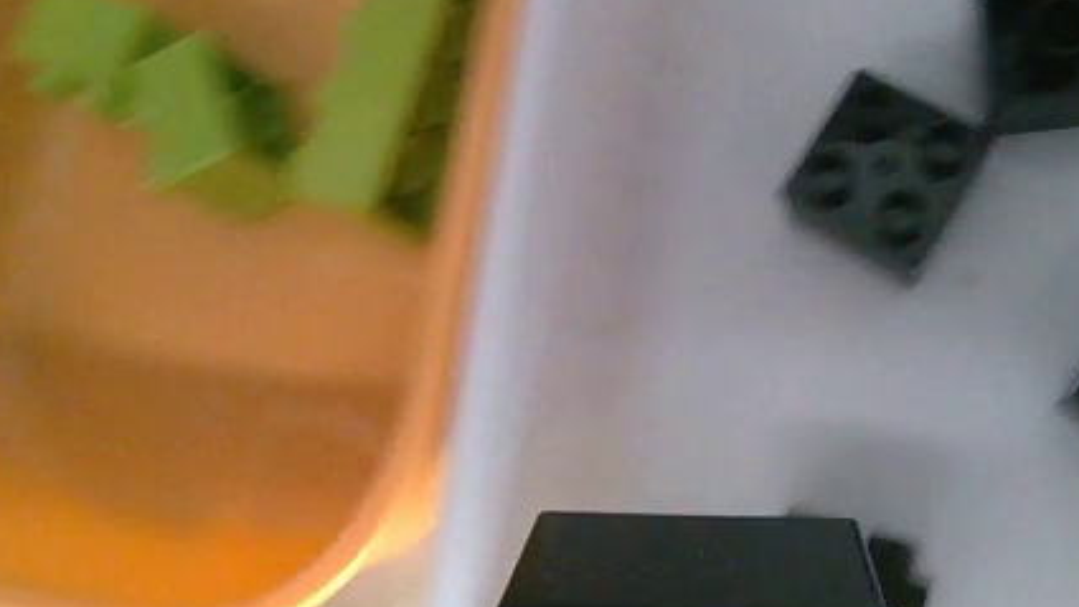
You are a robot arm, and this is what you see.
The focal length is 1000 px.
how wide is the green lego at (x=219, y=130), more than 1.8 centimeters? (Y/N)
Y

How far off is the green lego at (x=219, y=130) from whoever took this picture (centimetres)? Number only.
21.4

